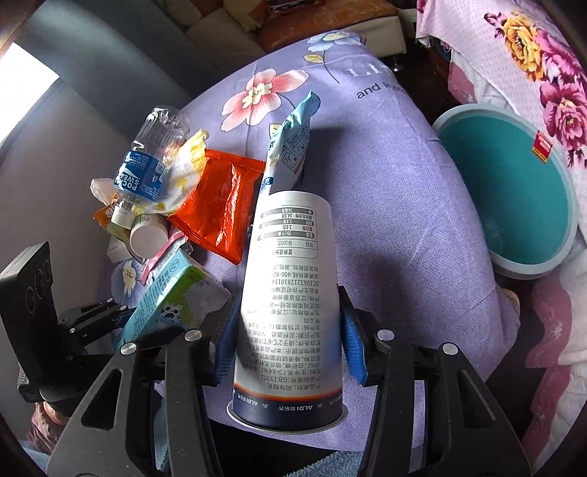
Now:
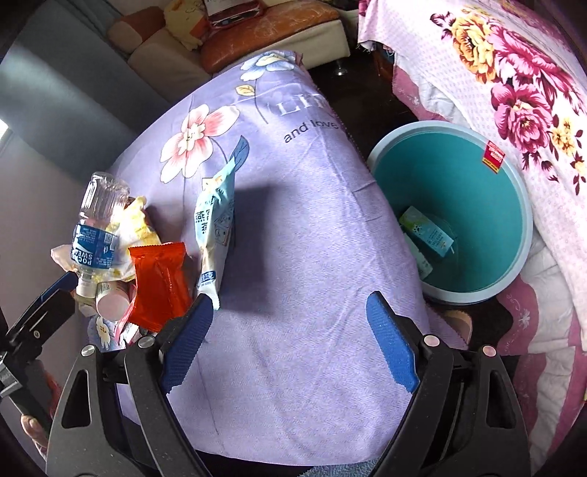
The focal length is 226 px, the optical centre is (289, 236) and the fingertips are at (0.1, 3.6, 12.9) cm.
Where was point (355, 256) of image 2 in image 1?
[429, 196]
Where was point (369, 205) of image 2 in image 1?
[441, 155]
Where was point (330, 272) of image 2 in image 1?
[404, 210]
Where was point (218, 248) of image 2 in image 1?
[287, 173]
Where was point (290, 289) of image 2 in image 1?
[361, 225]
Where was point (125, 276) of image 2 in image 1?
[170, 209]
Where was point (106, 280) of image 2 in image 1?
[147, 213]
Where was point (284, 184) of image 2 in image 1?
[358, 131]
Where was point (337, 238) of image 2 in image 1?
[412, 178]
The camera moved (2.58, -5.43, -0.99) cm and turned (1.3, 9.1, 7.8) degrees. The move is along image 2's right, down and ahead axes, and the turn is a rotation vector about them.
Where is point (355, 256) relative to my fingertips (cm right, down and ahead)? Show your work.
In image 1: (429, 196)
Lens distortion: too large to triangulate
Depth by eye ≈ 17.0 cm
Right of the camera ≈ 5.1 cm
Down from the camera ≈ 1.6 cm
From the fingertips = (right, down, depth) - fingertips = (5.1, 1.6, 17.0) - (0.1, 3.6, 12.9) = (5.0, -2.0, 4.1) cm
Between the fingers? no
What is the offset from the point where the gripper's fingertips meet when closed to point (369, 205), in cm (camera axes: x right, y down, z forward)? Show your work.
In image 1: (441, 155)
Lens distortion: too large to triangulate
Depth by eye ≈ 18.1 cm
Right of the camera ≈ 6.8 cm
Down from the camera ≈ -2.6 cm
From the fingertips = (right, down, depth) - fingertips = (6.8, -2.6, 18.1) - (0.1, 3.6, 12.9) = (6.7, -6.2, 5.2) cm
Between the fingers? no
